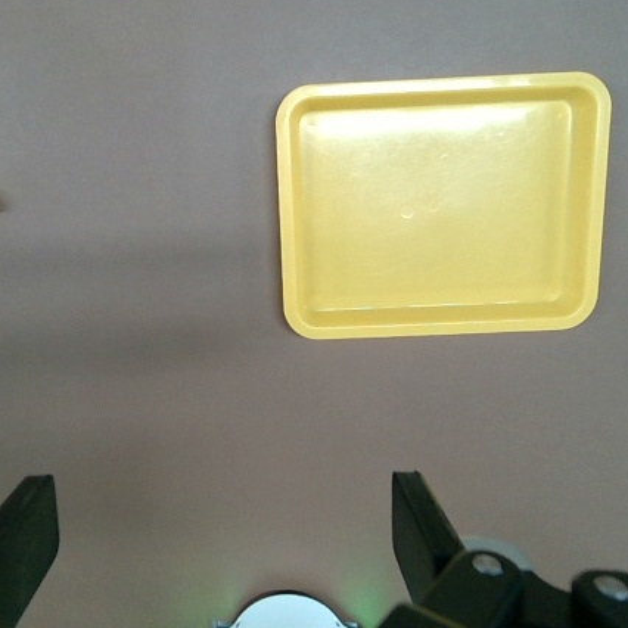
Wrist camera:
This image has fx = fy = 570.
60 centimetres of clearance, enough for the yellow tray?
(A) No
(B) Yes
B
